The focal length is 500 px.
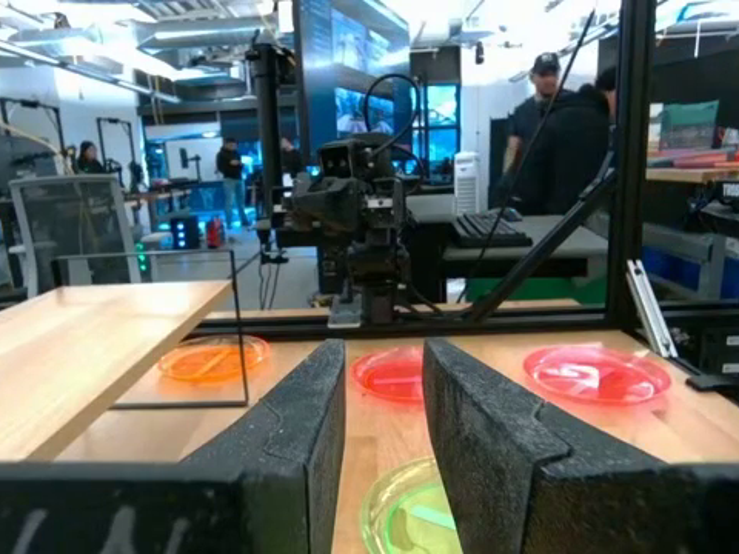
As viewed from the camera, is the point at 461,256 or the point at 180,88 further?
the point at 180,88

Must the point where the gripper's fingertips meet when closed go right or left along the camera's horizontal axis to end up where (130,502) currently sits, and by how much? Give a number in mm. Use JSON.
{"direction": "left", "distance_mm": 20}

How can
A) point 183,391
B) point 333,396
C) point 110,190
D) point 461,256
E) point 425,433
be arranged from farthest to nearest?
point 110,190 > point 461,256 > point 183,391 > point 425,433 > point 333,396

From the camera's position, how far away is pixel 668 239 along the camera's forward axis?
2404mm

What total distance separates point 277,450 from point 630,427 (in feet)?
1.701

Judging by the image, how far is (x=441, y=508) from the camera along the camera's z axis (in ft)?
1.262

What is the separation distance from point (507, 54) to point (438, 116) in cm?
92.0

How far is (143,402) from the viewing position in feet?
1.909

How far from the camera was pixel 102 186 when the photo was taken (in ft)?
7.052

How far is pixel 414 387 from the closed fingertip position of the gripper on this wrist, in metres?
0.489

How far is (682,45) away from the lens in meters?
4.335

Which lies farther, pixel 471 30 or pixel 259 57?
pixel 471 30

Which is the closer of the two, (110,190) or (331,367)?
(331,367)

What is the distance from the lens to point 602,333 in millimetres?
756

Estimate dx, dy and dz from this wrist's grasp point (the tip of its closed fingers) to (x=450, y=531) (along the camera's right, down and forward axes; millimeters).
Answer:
(54, 164, 251)

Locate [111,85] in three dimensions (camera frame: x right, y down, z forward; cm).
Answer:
(-261.7, -194.3, 489.0)

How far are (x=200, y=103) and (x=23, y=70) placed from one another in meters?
1.701

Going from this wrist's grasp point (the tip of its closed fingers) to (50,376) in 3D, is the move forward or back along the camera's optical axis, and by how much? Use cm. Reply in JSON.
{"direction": "forward", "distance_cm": 18.0}

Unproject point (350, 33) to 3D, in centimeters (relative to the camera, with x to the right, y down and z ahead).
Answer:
(-4.7, -56.8, 116.0)

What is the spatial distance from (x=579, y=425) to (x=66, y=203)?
2.506 metres

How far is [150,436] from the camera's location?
507 millimetres

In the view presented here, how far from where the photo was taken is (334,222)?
597mm

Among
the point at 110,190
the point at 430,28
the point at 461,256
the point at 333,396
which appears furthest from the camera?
the point at 430,28

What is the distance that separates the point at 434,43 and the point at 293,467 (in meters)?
5.435

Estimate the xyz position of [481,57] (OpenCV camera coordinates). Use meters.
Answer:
(1.076, -2.134, 4.919)

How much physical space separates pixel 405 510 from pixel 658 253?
2.596 m

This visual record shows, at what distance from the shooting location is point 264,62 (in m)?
1.108
